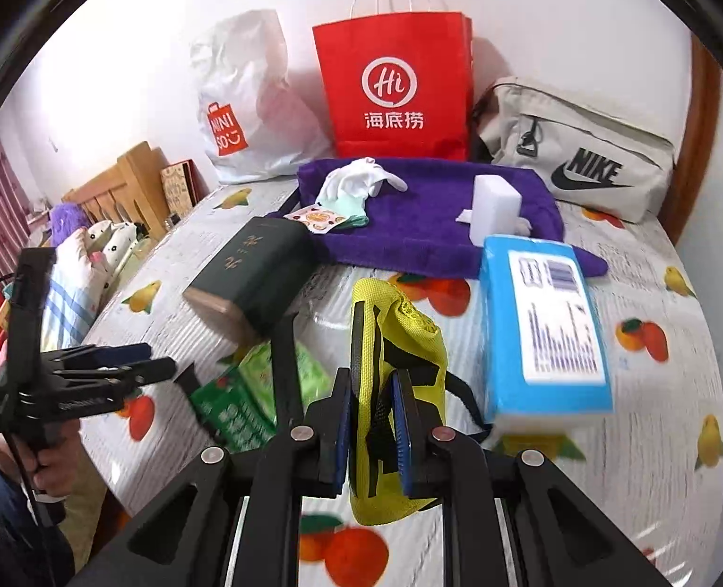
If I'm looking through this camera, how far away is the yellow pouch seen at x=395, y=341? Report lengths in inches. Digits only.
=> 4.7
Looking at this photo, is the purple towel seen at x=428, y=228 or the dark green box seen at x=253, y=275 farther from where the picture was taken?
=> purple towel
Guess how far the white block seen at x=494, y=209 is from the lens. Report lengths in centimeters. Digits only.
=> 23.9
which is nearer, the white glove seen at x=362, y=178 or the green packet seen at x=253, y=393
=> green packet
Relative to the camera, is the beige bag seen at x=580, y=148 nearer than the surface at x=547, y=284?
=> no
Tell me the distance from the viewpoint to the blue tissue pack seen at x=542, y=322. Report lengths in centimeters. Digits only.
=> 16.9
